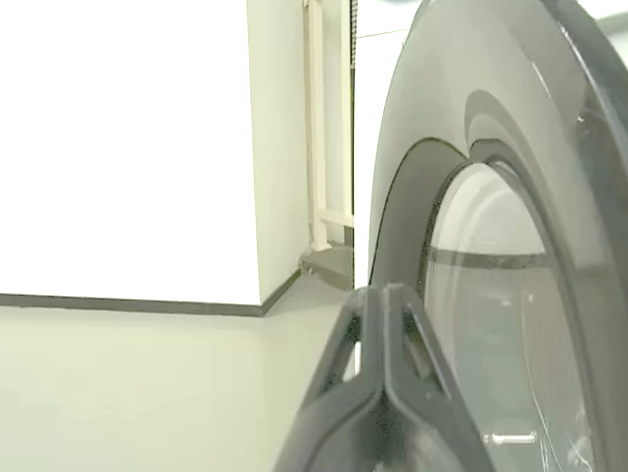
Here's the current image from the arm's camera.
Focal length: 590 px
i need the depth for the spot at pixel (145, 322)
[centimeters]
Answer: 166 cm.
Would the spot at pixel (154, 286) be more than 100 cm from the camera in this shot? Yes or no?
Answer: Yes.
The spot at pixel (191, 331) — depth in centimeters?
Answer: 160 cm.
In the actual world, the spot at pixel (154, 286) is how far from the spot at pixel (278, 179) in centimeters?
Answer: 47 cm.
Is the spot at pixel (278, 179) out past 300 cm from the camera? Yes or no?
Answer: No.
